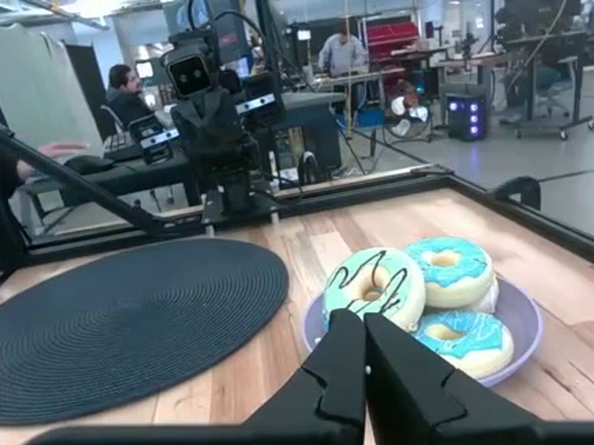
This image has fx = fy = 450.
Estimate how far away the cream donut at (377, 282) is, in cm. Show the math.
True size ~ 7.9 cm
Opposite edges: (327, 283), (425, 292)
Apparent size = sqrt((425 - 327)**2 + (292 - 283)**2) = 98 px
Depth = focal length * true size / apparent size = 450 * 7.9 / 98 = 36.3 cm
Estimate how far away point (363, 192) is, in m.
0.775
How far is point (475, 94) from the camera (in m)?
3.580
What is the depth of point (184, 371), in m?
0.388
